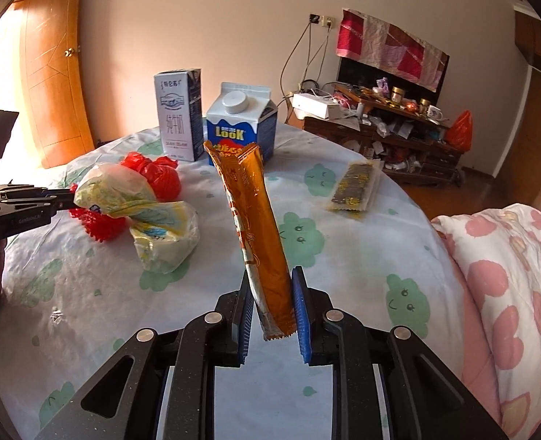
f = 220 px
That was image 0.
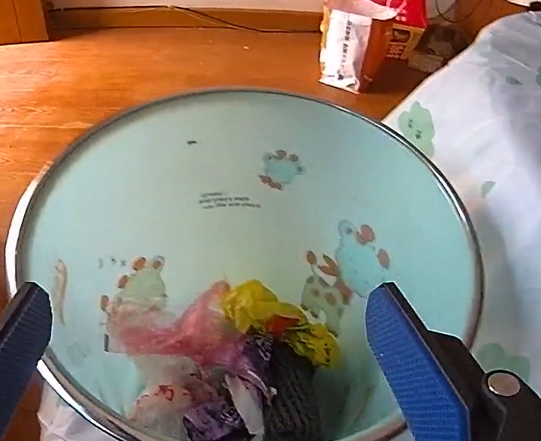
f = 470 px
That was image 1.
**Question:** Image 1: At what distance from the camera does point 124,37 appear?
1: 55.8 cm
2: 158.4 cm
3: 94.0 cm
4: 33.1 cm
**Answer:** 2

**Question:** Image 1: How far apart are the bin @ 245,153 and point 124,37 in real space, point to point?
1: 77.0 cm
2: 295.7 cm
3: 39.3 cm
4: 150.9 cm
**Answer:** 4

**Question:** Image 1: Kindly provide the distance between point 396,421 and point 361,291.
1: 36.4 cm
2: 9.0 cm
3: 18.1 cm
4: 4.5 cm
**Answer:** 3

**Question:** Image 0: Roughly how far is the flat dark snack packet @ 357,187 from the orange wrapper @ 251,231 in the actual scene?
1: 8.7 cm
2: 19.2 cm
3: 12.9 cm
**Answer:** 2

